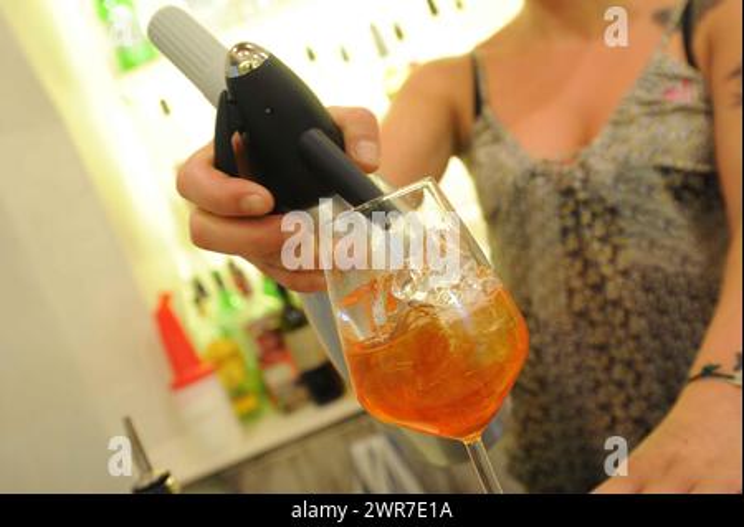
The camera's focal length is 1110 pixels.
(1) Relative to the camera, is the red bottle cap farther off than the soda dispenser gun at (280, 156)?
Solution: yes
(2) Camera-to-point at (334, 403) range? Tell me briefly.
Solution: 1.604 metres, roughly.
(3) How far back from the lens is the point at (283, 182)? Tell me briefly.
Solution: About 0.635 metres.
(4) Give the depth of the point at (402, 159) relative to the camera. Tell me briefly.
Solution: Maybe 1.107 metres.
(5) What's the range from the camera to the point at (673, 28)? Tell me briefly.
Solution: Close to 1.073 metres.
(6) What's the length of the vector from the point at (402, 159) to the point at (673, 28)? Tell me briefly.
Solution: Somewhere around 0.291 metres.
